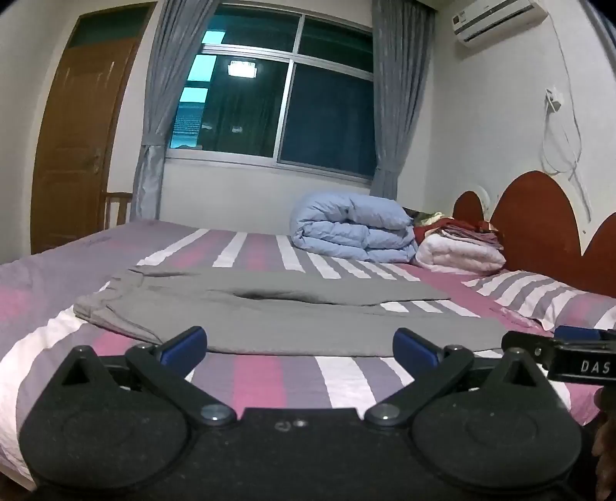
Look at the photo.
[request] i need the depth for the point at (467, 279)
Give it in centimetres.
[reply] 107.8 centimetres.
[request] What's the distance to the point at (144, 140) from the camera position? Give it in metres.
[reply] 1.640 metres.
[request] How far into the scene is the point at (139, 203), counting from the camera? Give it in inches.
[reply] 67.1 inches.
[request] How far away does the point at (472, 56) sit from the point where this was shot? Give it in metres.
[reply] 1.450 metres.
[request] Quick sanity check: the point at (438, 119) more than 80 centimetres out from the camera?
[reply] Yes.
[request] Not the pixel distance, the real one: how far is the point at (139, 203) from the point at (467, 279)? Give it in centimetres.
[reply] 197.7 centimetres.
